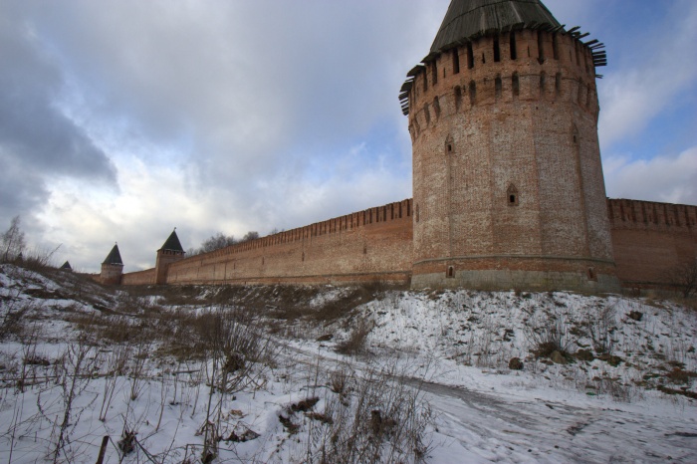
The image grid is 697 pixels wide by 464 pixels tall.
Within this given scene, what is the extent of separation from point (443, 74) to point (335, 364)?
11155 millimetres

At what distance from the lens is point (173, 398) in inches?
130

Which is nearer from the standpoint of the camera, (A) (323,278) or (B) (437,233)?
(B) (437,233)

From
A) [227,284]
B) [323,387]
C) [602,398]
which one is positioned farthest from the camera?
[227,284]

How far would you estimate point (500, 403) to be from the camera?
4922 millimetres

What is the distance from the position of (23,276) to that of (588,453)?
1498 centimetres

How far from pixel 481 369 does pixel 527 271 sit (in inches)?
205

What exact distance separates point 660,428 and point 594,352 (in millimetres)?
4064

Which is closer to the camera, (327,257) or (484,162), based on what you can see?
(484,162)

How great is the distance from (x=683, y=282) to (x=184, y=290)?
38.1 meters

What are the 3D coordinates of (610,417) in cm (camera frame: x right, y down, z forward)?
(297, 210, 435)

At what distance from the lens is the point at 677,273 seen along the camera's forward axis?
50.3 ft

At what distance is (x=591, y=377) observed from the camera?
6539mm

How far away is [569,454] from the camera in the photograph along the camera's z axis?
316 centimetres

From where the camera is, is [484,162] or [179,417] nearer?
[179,417]

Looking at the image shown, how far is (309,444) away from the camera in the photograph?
2.65 meters

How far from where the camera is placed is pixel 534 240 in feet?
37.7

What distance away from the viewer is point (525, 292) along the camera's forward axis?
10.9 meters

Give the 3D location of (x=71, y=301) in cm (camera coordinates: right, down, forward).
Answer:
(-830, 207, 1151)

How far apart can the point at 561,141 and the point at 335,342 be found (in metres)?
9.36

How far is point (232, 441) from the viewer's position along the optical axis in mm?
2709

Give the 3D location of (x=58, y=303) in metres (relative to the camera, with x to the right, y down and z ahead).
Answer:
(-8.18, 2.01, 10.83)

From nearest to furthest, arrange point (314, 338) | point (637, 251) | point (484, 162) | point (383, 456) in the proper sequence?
point (383, 456) < point (314, 338) < point (484, 162) < point (637, 251)
